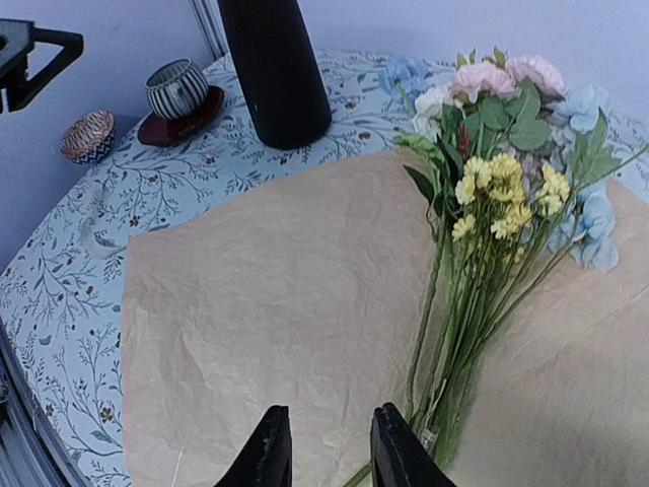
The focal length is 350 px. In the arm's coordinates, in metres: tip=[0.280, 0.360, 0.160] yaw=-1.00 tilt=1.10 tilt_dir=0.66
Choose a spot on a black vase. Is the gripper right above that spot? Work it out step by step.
Black vase: at (269, 43)
Spot straight below the gripper: (370, 444)
Offset right in the image ~ -0.053 m
Offset up in the image ~ 0.321 m
Image right, in the arm's axes = (cos(yaw), sin(yaw)) = (cos(-1.00), sin(-1.00)) = (0.540, -0.841)
Image up, in the arm's axes = (-sin(yaw), cos(yaw)) = (0.841, 0.540)
Move = offset right * image right + offset up * image up = -0.053 * (0.540, -0.841) + 0.321 * (0.841, 0.540) = (0.241, 0.218) m
New position = tip + move = (0.280, 0.360) + (0.241, 0.218) = (0.521, 0.578) m
Distance to move = sqrt(0.241**2 + 0.218**2) = 0.325 m
Lined up (within 0.02 m)? 0.325 >= 0.02, so no
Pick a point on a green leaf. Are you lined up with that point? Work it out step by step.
Green leaf: at (528, 134)
Spot straight below the gripper: (370, 444)
Offset right in the image ~ 0.172 m
Offset up in the image ~ 0.218 m
Image right, in the arm's axes = (cos(yaw), sin(yaw)) = (cos(-1.00), sin(-1.00)) = (0.540, -0.841)
Image up, in the arm's axes = (-sin(yaw), cos(yaw)) = (0.841, 0.540)
Move = offset right * image right + offset up * image up = 0.172 * (0.540, -0.841) + 0.218 * (0.841, 0.540) = (0.276, -0.027) m
New position = tip + move = (0.280, 0.360) + (0.276, -0.027) = (0.556, 0.333) m
Distance to move = sqrt(0.276**2 + (-0.027)**2) = 0.277 m
Lined up (within 0.02 m)? 0.277 >= 0.02, so no
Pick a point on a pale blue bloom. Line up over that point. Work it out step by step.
Pale blue bloom: at (578, 112)
Spot straight below the gripper: (370, 444)
Offset right in the image ~ 0.229 m
Offset up in the image ~ 0.226 m
Image right, in the arm's axes = (cos(yaw), sin(yaw)) = (cos(-1.00), sin(-1.00)) = (0.540, -0.841)
Image up, in the arm's axes = (-sin(yaw), cos(yaw)) = (0.841, 0.540)
Move = offset right * image right + offset up * image up = 0.229 * (0.540, -0.841) + 0.226 * (0.841, 0.540) = (0.314, -0.071) m
New position = tip + move = (0.280, 0.360) + (0.314, -0.071) = (0.594, 0.289) m
Distance to move = sqrt(0.314**2 + (-0.071)**2) = 0.322 m
Lined up before moving (within 0.02 m)? 0.322 >= 0.02, so no
